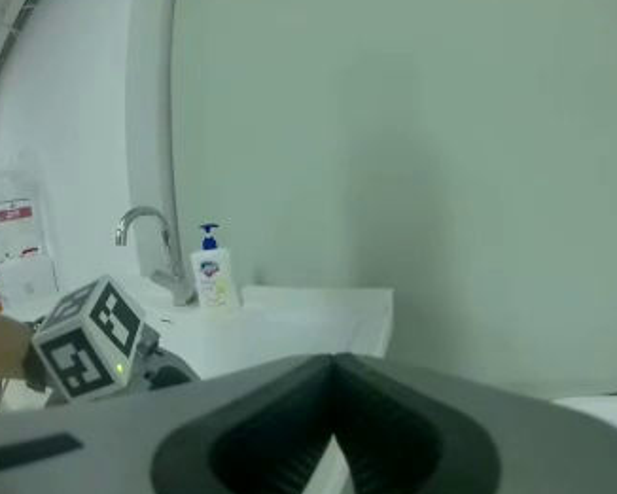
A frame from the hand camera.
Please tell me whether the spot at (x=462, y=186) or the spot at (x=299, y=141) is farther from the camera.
the spot at (x=299, y=141)

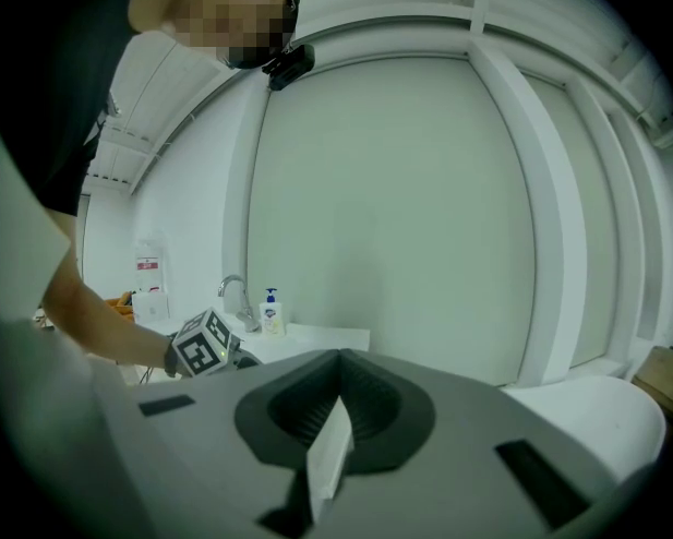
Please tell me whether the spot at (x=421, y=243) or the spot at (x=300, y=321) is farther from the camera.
the spot at (x=300, y=321)

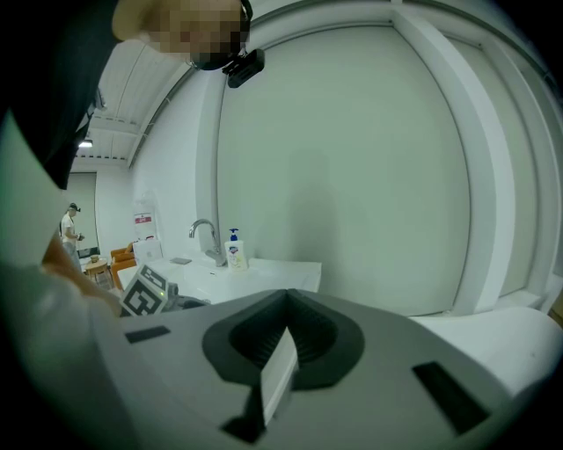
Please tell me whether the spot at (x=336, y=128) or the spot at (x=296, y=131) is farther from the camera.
the spot at (x=296, y=131)

